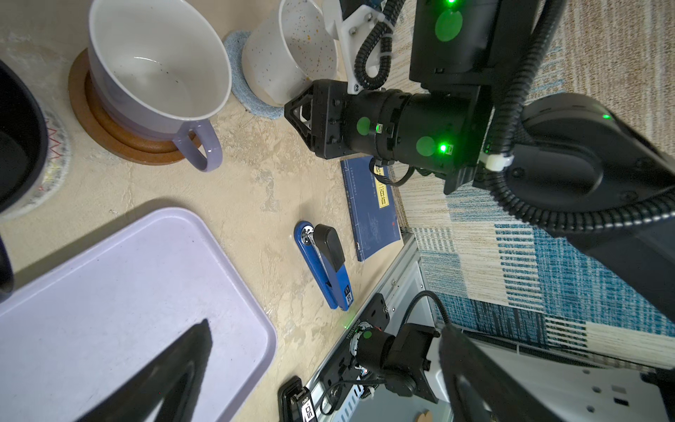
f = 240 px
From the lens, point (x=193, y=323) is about 247 mm away.
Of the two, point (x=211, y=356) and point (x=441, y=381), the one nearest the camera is point (x=211, y=356).
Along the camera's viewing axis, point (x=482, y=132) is 166 mm out.
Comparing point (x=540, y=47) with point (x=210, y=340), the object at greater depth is point (x=540, y=47).
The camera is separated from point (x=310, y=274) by 368 mm.
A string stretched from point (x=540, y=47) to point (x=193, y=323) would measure 343 mm.
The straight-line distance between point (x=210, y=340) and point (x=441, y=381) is 325 mm.
